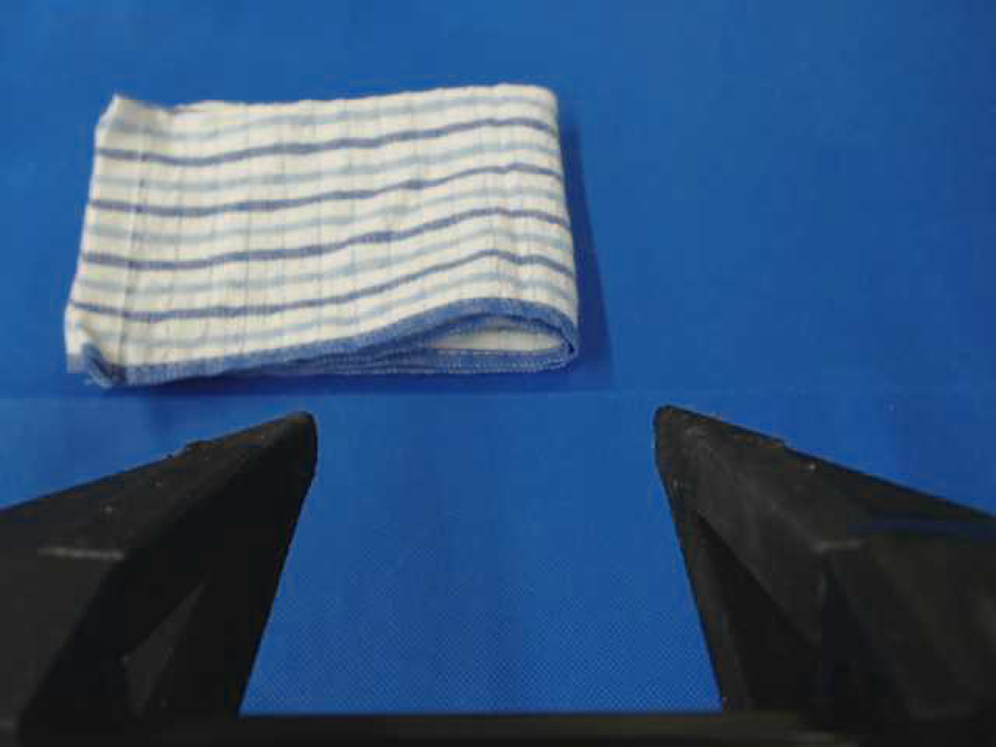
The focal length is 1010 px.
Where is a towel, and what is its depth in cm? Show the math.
Position in the image: (329, 234)
Opposite edges: (79, 243), (571, 227)
Apparent size = √((571 - 79)² + (243 - 227)²) = 492 px
Physical size ≈ 17.6 cm
Depth = focal length × physical size / apparent size = 1010 × 17.6 / 492 = 36.1 cm
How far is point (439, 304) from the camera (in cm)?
33.3
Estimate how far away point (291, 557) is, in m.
0.30
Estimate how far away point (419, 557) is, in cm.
30.6
